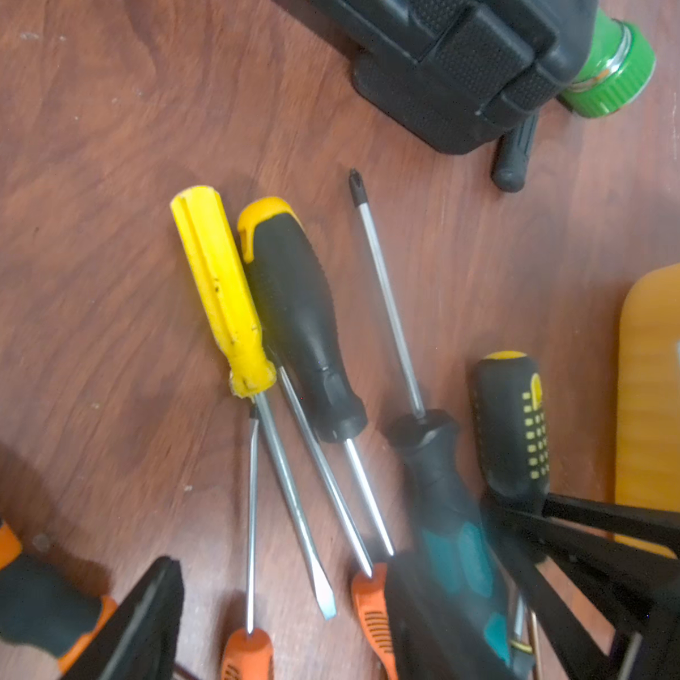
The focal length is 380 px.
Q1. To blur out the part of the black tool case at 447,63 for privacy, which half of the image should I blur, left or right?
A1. Right

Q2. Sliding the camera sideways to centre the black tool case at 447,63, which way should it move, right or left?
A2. Right

